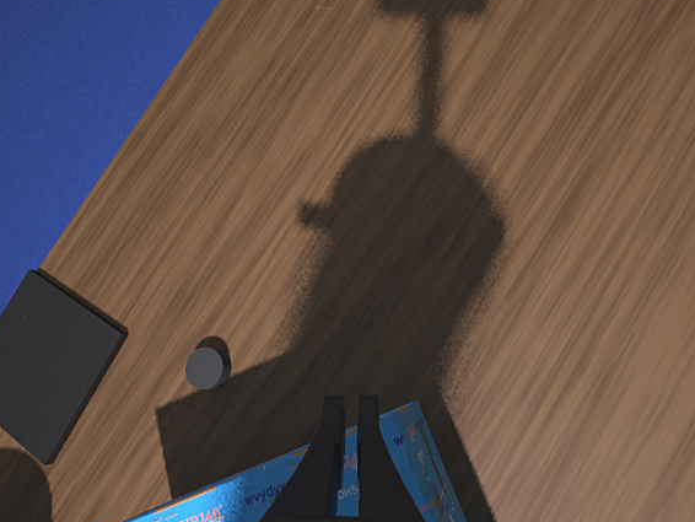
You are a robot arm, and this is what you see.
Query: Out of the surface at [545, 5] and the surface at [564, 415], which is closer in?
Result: surface at [564, 415]
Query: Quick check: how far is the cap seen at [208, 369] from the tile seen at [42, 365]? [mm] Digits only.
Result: 127
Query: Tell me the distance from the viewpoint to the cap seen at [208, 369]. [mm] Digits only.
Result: 300
